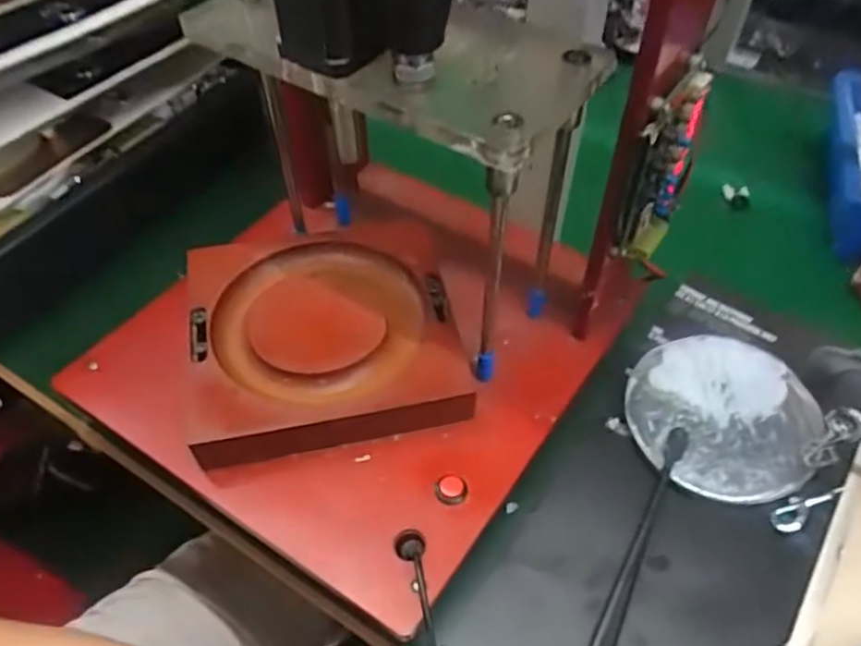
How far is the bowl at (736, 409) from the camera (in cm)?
46.8
